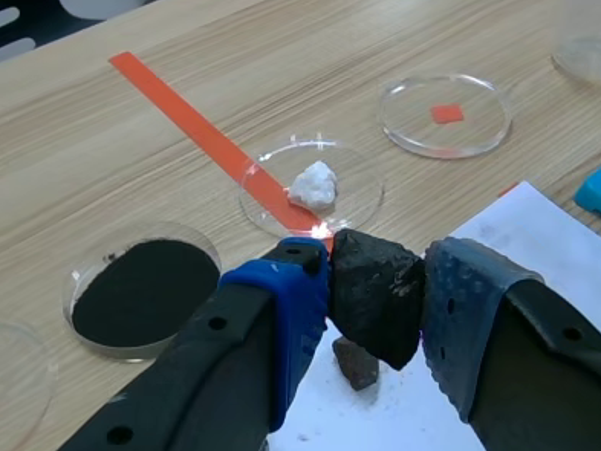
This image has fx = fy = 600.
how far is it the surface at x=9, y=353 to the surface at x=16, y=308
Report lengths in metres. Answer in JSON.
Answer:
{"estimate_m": 0.030}
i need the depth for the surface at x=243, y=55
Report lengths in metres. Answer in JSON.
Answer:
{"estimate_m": 0.494}
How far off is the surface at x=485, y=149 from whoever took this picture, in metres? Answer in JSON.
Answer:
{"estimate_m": 0.395}
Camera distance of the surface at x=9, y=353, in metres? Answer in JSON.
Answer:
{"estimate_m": 0.309}
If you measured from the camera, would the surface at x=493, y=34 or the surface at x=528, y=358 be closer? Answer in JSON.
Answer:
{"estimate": "surface at x=528, y=358"}
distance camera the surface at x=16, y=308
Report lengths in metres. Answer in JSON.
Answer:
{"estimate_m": 0.330}
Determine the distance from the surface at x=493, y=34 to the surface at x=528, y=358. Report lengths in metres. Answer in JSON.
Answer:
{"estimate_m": 0.447}
